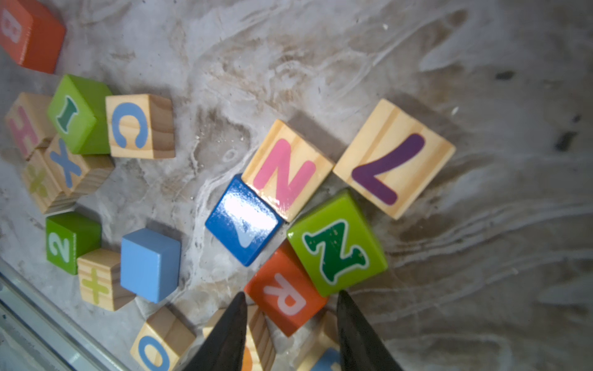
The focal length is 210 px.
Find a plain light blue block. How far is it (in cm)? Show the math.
Position in the image: (151, 253)
Opposite edges: (121, 263), (178, 268)
Apparent size = √((178 - 121)² + (268 - 263)²) = 57 px
True size ≈ 3.2 cm
Distance from the camera = focal length × true size / apparent size = 210 × 3.2 / 57 = 11.8 cm
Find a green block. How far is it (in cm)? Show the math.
Position in the image: (336, 246)
Opposite edges: (303, 265), (370, 227)
Apparent size = √((370 - 303)² + (265 - 227)²) = 77 px
True size ≈ 2.9 cm
Distance from the camera = focal length × true size / apparent size = 210 × 2.9 / 77 = 7.9 cm
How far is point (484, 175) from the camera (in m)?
0.078
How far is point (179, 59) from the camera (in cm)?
10.8
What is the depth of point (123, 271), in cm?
12.1
